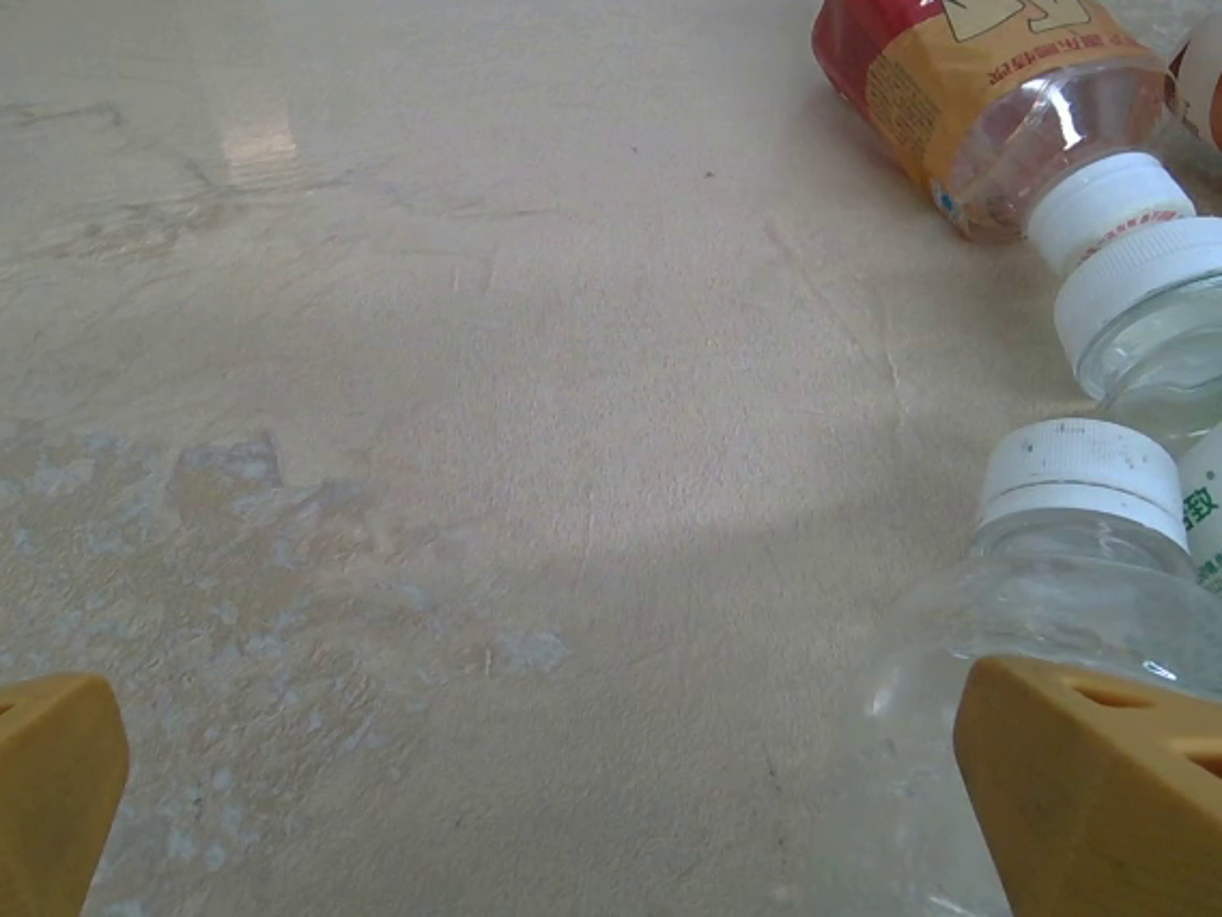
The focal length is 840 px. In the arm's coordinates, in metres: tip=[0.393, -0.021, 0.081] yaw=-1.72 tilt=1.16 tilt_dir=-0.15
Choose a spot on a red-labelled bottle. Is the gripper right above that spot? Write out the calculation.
Red-labelled bottle: at (964, 46)
Where the gripper would land: (531, 841)
Offset right in the picture ~ 0.110 m
Offset up in the picture ~ 0.173 m
Picture right, in the arm's axes = (cos(yaw), sin(yaw)) = (cos(-1.72), sin(-1.72)) = (-0.149, -0.989)
Picture up, in the arm's axes = (-sin(yaw), cos(yaw)) = (0.989, -0.149)
Move = offset right * picture right + offset up * picture up = 0.110 * (-0.149, -0.989) + 0.173 * (0.989, -0.149) = (0.155, -0.135) m
Target = tip + move = (0.393, -0.021) + (0.155, -0.135) = (0.548, -0.156) m
Length of the move = sqrt(0.155**2 + (-0.135)**2) = 0.206 m
Lined up (within 0.02 m)? 0.206 >= 0.02, so no
